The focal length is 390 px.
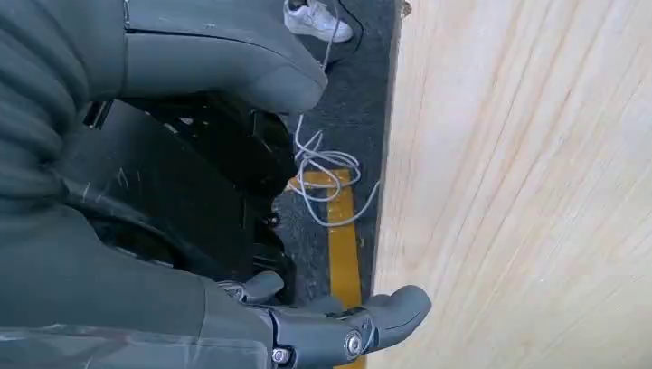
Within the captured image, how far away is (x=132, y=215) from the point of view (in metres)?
0.232

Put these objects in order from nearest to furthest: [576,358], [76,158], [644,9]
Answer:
1. [644,9]
2. [76,158]
3. [576,358]

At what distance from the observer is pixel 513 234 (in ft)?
0.830

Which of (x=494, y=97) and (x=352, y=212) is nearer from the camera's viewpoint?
(x=494, y=97)

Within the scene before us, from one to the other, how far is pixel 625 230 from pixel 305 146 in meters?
0.699

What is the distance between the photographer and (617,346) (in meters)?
0.431

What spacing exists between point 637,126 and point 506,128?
0.068 meters

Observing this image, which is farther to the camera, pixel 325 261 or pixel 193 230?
pixel 325 261

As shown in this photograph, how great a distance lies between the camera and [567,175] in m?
0.214

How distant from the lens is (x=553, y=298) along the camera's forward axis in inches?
13.04

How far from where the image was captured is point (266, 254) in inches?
13.92

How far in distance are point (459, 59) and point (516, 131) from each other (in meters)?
0.055

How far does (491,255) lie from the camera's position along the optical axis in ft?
0.887

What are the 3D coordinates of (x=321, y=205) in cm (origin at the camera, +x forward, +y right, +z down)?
(82.7, -1.0, 4.5)

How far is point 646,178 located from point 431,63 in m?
0.161

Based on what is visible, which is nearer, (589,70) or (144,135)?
(589,70)

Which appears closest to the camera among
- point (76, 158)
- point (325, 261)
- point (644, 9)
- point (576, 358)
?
point (644, 9)

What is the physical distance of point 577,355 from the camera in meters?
0.449

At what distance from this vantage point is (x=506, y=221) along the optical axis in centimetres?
24.1

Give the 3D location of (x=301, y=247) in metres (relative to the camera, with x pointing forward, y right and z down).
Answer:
(0.762, -0.048, 0.123)

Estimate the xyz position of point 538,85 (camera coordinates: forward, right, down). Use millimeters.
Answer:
(167, 91, -42)

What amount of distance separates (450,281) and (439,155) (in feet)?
0.457

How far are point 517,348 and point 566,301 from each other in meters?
0.111
